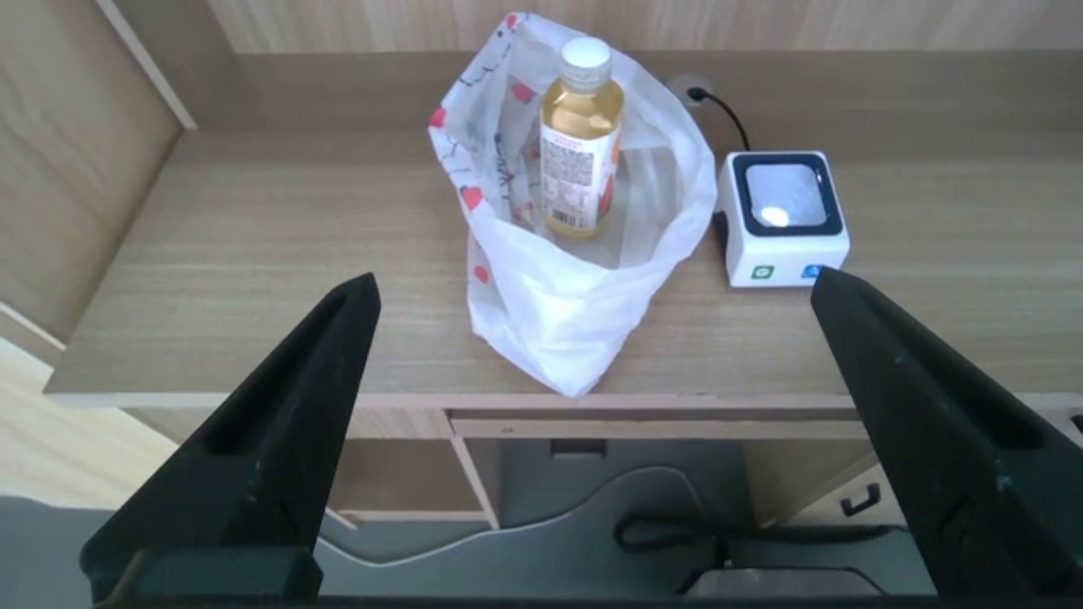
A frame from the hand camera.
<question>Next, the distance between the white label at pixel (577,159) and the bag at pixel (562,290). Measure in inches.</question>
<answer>5.3</answer>
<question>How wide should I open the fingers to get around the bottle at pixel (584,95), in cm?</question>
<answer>6.4</answer>
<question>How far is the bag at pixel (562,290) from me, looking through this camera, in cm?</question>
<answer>37.5</answer>
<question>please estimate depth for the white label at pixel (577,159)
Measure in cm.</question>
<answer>45.4</answer>
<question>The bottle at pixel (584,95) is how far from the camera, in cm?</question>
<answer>41.8</answer>
